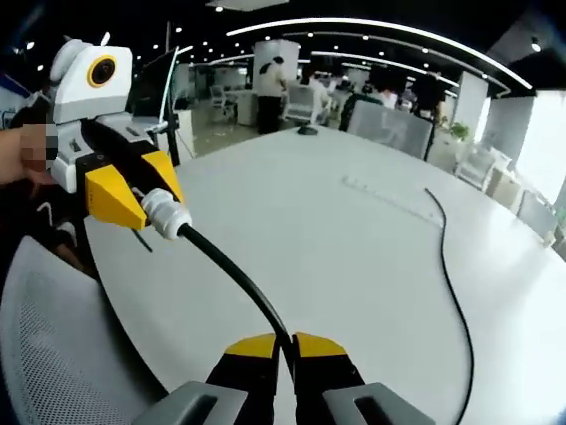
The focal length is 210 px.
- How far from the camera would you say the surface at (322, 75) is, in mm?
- ~2891 mm
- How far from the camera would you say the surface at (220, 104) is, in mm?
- ~3993 mm
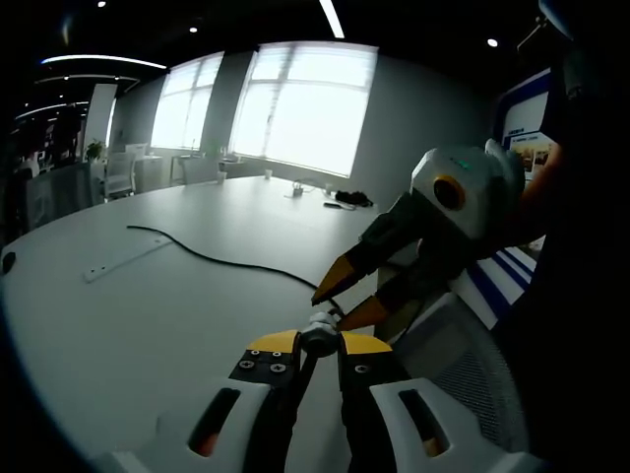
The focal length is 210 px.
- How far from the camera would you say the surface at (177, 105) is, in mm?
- ~2838 mm
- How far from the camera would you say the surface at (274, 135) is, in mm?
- ~2539 mm
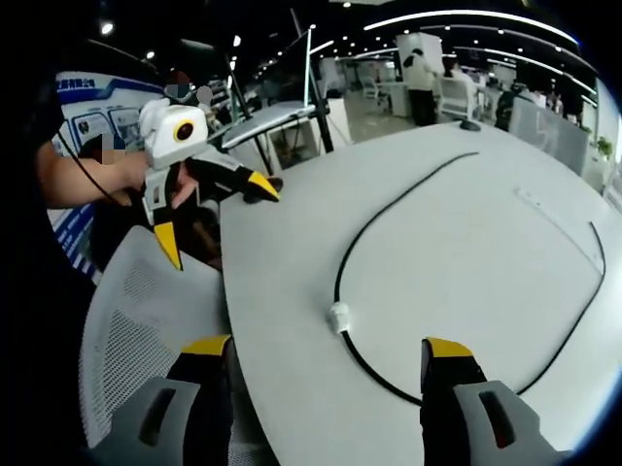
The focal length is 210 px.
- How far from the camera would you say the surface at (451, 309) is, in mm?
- ~187 mm
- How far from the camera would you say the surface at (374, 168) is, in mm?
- ~444 mm
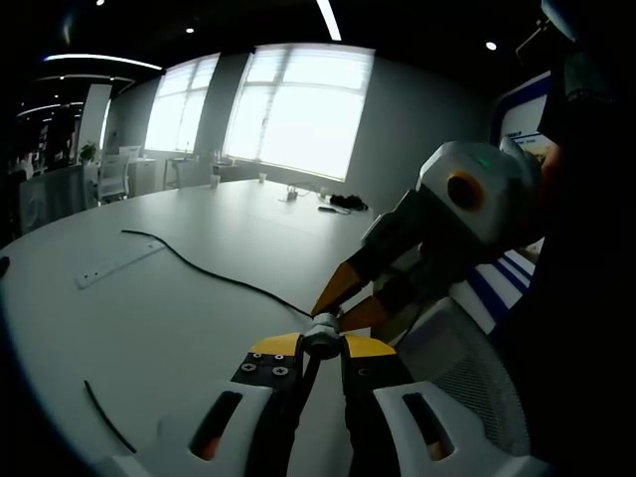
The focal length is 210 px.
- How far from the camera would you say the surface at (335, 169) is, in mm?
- ~2411 mm
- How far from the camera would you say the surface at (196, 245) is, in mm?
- ~537 mm
